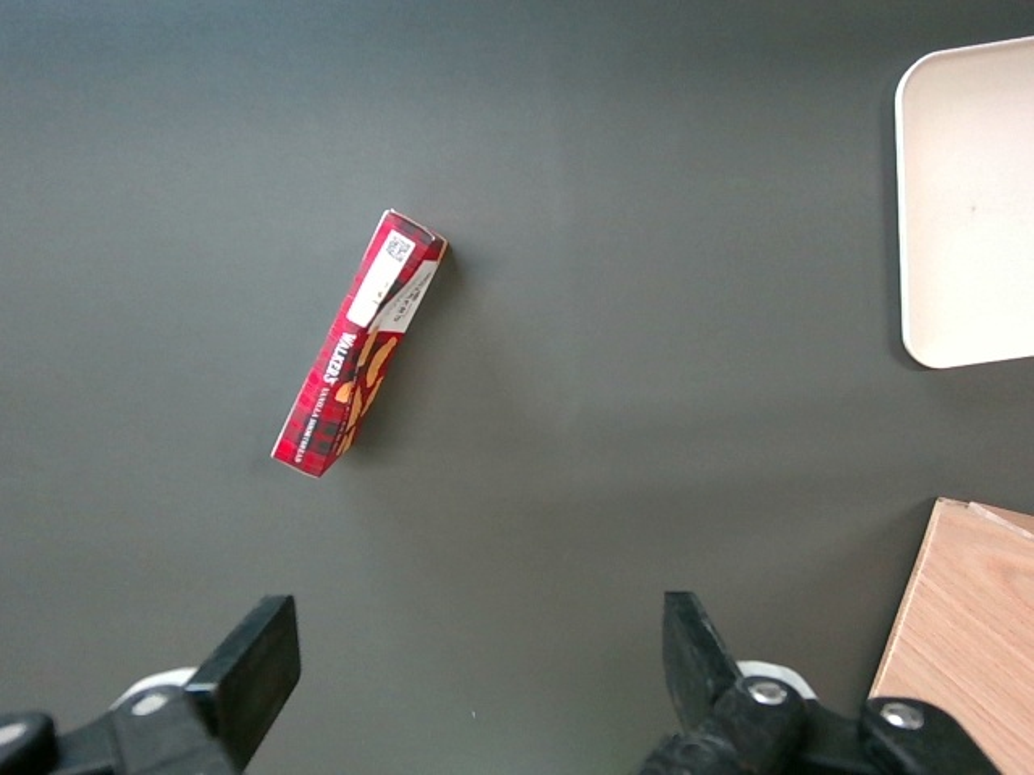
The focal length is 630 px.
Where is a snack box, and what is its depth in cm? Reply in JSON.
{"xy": [356, 360], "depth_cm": 47.0}
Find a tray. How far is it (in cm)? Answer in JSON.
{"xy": [963, 210], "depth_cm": 54.8}
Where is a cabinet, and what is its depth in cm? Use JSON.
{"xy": [963, 646], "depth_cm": 52.8}
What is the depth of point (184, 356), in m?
0.57
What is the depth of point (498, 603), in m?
0.61
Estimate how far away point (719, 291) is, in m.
0.56
